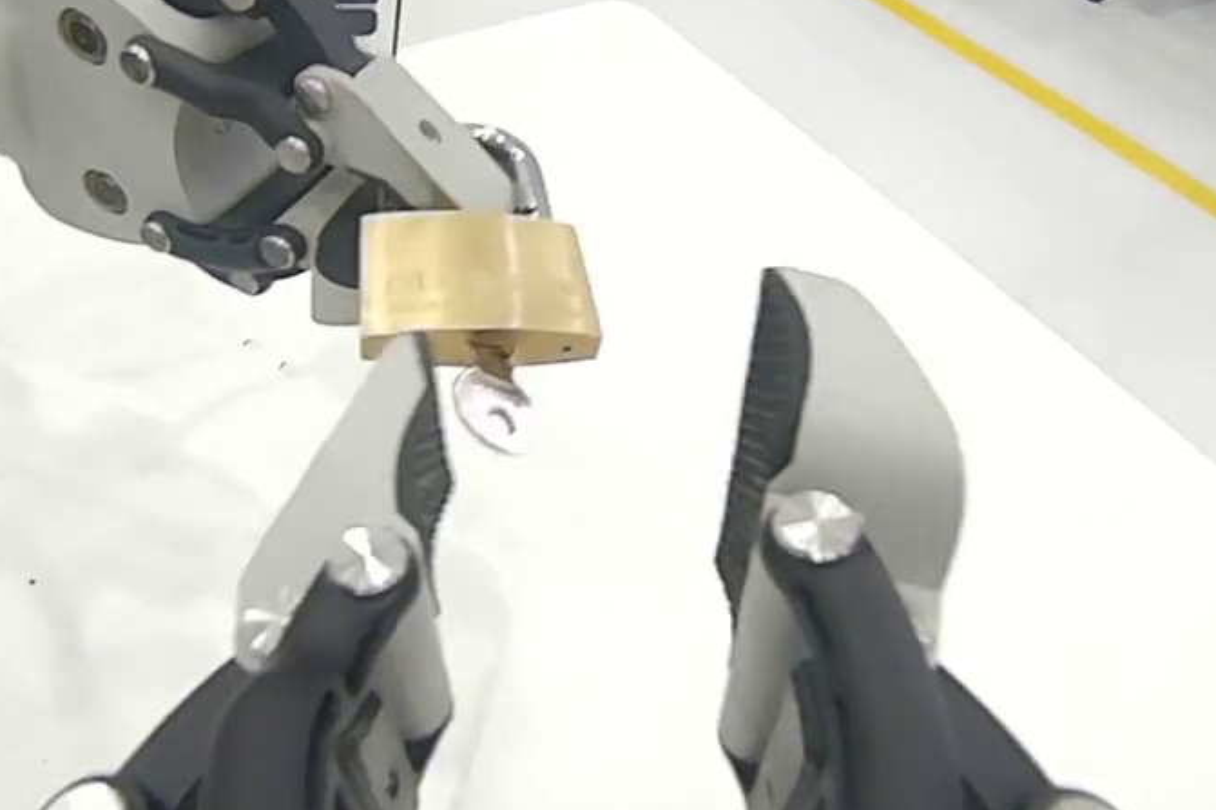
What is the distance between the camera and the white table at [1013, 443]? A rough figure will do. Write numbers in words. thirty-nine centimetres
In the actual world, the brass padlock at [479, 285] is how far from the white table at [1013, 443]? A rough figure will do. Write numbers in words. thirty-one centimetres
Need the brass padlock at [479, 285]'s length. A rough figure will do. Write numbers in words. five centimetres
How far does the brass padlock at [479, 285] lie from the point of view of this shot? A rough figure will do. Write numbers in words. seventeen centimetres
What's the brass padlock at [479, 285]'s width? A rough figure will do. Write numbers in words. three centimetres
